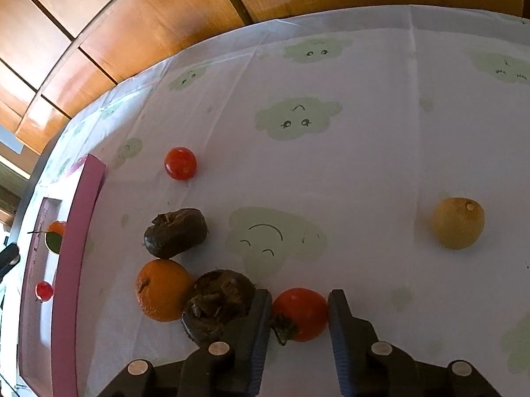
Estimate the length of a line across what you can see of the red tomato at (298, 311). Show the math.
Actual span ≈ 2.7 cm
Edges: (295, 287), (304, 342)
Apparent span = sqrt((304 - 295)^2 + (342 - 287)^2) = 56 px
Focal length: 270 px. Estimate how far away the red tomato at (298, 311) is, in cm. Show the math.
Distance from the camera = focal length * actual span / apparent span = 270 * 2.7 / 56 = 13.0 cm
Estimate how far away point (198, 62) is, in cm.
28.7
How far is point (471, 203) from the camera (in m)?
0.11
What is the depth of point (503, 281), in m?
0.11
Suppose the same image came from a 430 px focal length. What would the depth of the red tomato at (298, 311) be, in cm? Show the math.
Distance from the camera = focal length * actual span / apparent span = 430 * 2.7 / 56 = 20.7 cm
